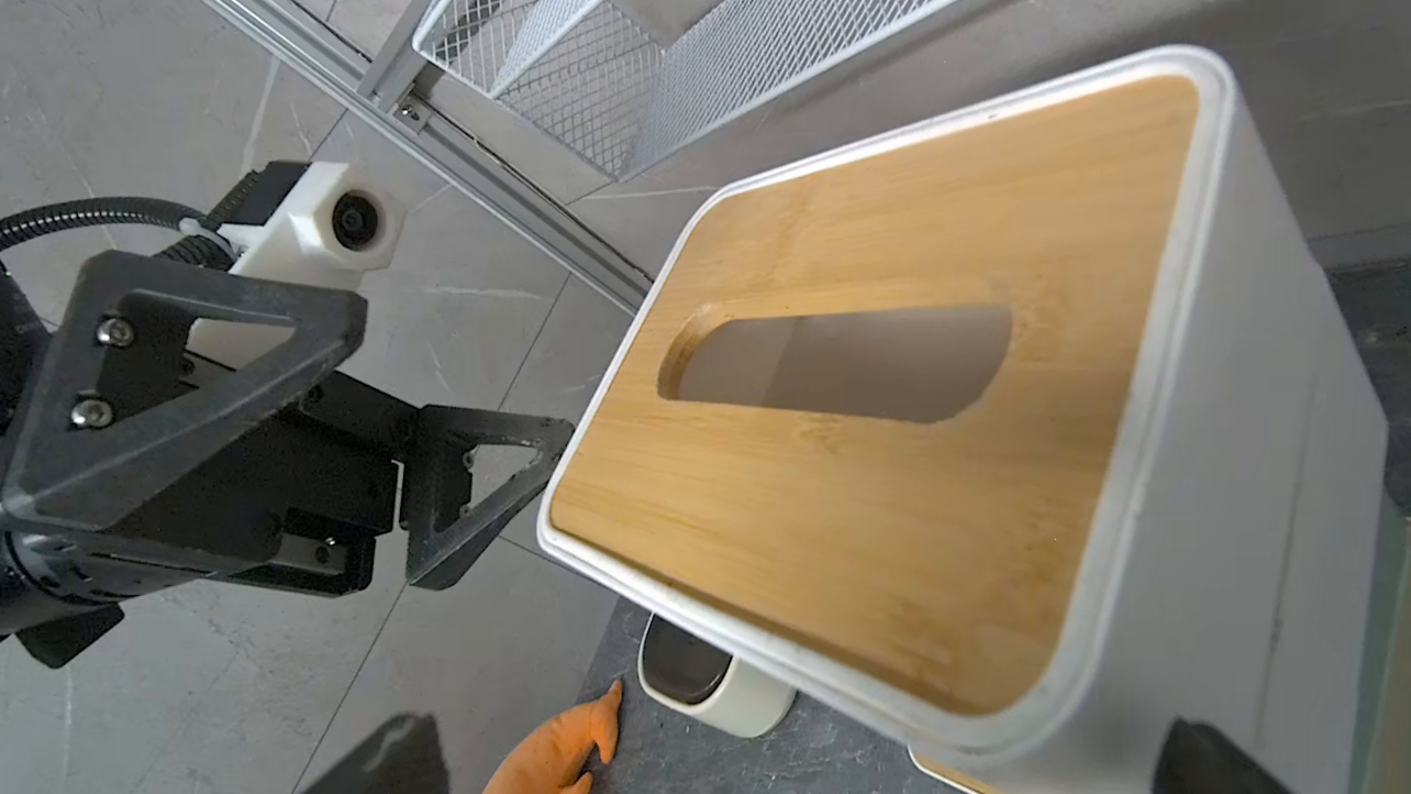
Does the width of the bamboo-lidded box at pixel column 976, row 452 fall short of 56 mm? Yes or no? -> No.
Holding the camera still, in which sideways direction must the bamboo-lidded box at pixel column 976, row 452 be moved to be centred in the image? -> Left.
